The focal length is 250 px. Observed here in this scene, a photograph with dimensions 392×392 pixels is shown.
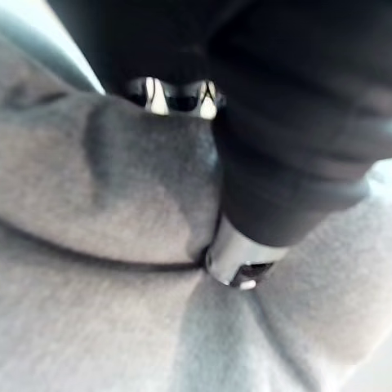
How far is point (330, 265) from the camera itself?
0.280ft

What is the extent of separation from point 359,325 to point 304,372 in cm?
2.8

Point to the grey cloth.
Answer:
(78, 285)

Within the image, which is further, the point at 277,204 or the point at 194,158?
the point at 194,158

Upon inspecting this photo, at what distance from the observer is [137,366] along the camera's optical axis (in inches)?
3.38

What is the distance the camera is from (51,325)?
0.271 ft

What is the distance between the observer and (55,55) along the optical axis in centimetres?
10.0

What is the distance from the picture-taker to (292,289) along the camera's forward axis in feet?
0.30

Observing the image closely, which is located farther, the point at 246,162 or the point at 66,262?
the point at 66,262

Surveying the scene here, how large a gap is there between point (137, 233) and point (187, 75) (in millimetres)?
56

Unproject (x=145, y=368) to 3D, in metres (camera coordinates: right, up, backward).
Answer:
(-0.018, -0.060, -0.086)

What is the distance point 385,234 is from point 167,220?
7.7cm

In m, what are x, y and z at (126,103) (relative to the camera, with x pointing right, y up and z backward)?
(-0.025, 0.034, -0.094)

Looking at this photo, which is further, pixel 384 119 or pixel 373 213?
pixel 373 213

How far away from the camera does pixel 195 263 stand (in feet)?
0.33

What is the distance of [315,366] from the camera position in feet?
0.29

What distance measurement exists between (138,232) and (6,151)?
0.05 metres

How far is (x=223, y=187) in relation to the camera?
0.258 feet
